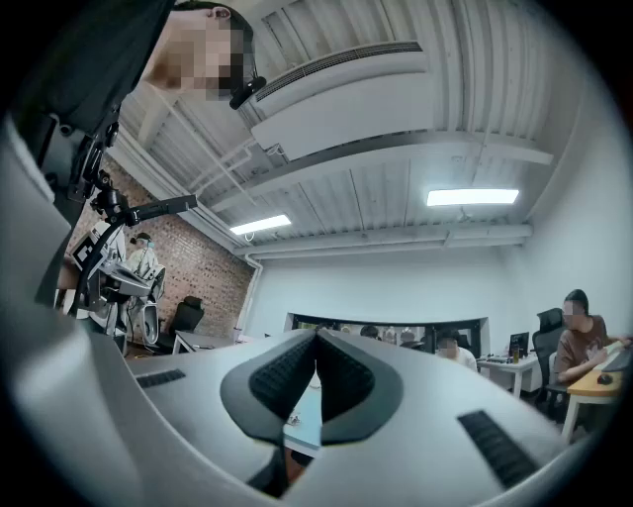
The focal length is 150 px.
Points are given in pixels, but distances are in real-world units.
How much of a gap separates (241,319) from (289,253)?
1.667 m

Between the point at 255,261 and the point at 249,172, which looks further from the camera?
the point at 255,261

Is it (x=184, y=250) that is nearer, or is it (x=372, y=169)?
(x=372, y=169)

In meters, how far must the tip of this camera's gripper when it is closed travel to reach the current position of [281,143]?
1.570

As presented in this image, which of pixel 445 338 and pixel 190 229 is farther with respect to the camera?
pixel 190 229

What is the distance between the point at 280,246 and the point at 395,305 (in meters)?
2.215

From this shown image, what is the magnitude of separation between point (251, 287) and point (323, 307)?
1644 millimetres

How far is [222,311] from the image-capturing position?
2613mm

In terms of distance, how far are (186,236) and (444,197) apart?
3672mm

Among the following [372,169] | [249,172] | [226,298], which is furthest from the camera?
[226,298]

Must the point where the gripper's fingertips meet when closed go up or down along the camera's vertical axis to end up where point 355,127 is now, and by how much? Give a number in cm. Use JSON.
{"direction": "up", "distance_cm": 108.0}

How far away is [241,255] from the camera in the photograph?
3.126m

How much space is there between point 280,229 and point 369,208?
5.786 feet

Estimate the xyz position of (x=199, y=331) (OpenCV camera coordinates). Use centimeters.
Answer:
(-213.5, 144.2, 210.1)

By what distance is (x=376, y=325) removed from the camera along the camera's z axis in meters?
2.188

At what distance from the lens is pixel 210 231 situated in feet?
8.123

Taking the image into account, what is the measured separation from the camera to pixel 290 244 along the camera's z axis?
264.3 cm

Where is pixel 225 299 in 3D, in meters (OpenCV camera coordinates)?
(-1.902, 0.989, 2.722)

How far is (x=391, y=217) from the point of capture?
7.349ft

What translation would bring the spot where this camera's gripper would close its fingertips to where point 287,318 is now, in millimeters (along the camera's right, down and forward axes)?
(-571, 1237, 2610)

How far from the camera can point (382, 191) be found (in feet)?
6.109

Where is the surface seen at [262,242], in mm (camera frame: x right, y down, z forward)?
(-1303, -226, 3436)

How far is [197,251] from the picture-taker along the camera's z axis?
2319 millimetres

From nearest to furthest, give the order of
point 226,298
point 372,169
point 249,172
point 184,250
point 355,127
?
1. point 355,127
2. point 372,169
3. point 249,172
4. point 184,250
5. point 226,298

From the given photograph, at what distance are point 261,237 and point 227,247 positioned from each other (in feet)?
2.503

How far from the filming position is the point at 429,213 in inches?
78.27

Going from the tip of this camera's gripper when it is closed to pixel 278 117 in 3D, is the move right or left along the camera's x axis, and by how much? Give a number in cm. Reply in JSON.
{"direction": "left", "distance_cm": 32.1}
